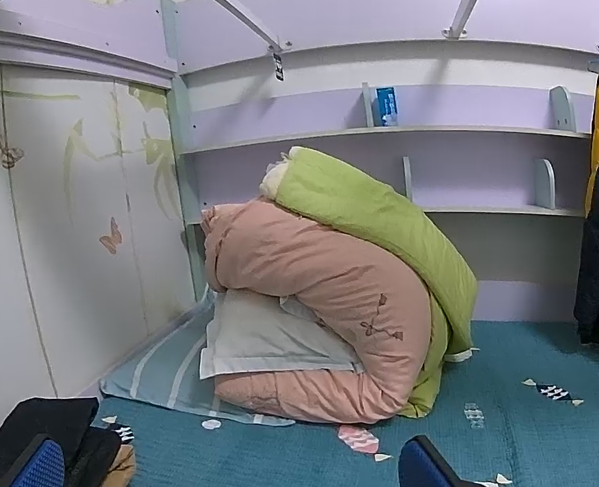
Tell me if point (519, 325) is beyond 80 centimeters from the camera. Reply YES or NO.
YES
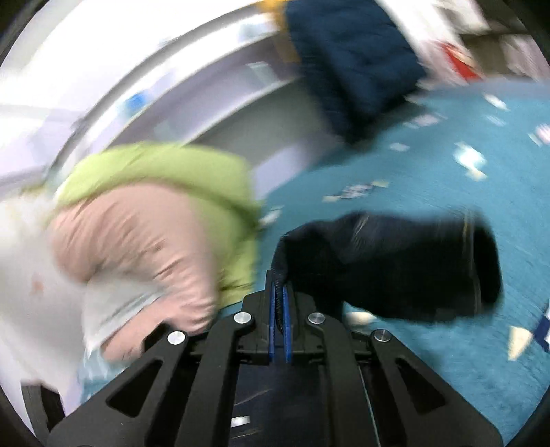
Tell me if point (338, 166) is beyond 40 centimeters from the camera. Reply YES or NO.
YES
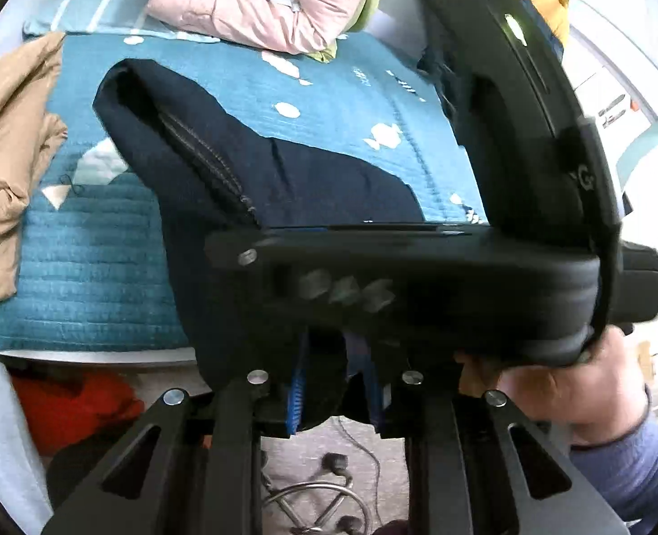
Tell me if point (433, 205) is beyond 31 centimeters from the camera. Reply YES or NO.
YES
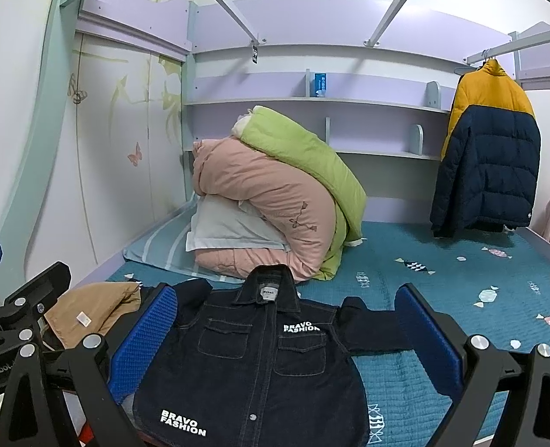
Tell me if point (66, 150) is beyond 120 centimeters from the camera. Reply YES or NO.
NO
